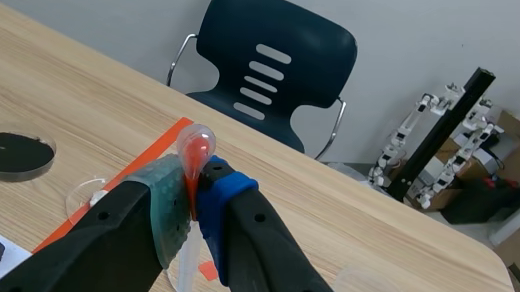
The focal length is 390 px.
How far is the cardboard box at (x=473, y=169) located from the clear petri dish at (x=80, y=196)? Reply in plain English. Roughly 1939 mm.
